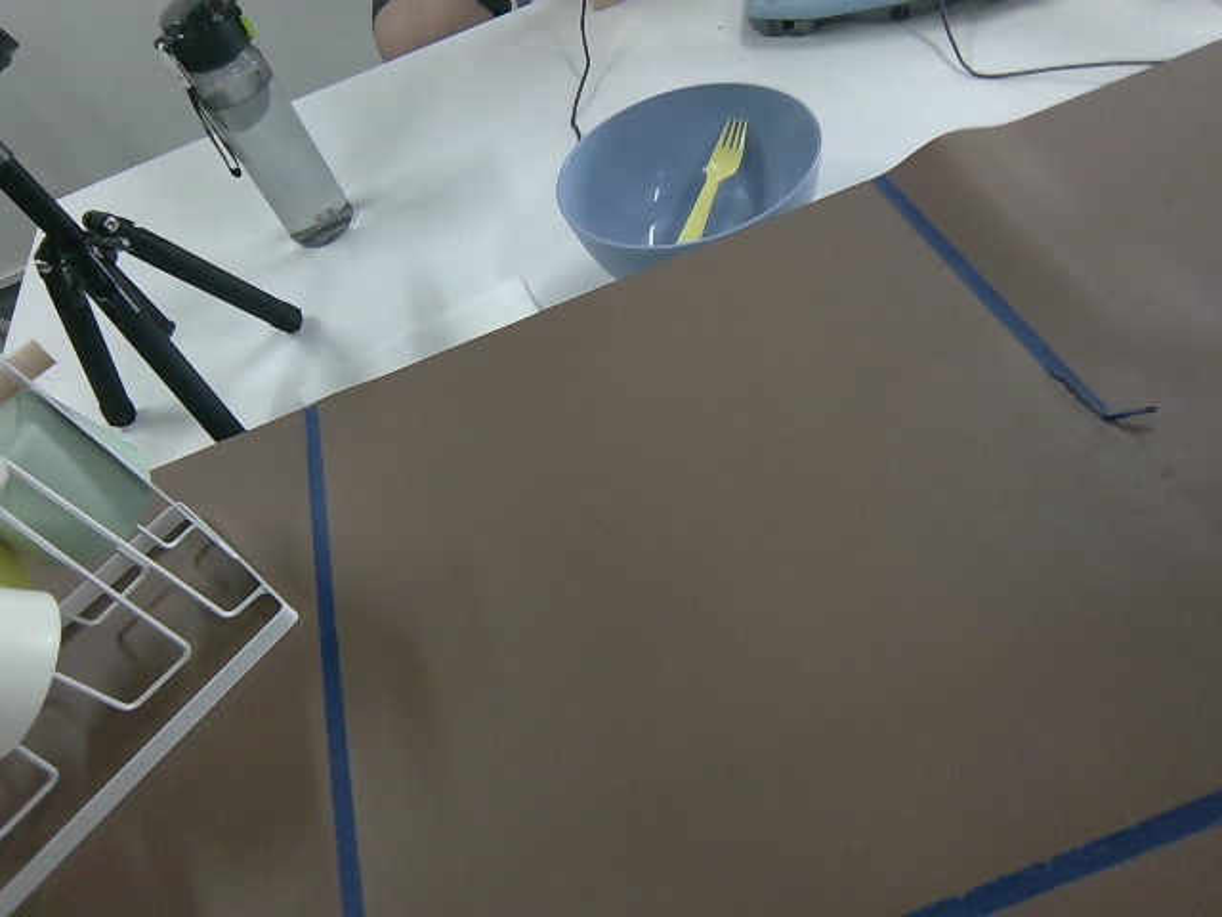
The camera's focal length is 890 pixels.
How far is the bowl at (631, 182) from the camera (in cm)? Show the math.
True span ≈ 19.4 cm
Opposite edges: (563, 217), (813, 117)
Span in the image = sqrt((813 - 563)^2 + (217 - 117)^2) = 269 px
Depth = focal length * true span / span in the image = 890 * 19.4 / 269 = 64.2 cm
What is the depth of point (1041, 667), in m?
0.365
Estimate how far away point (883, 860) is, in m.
0.338
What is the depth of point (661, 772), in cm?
38.0
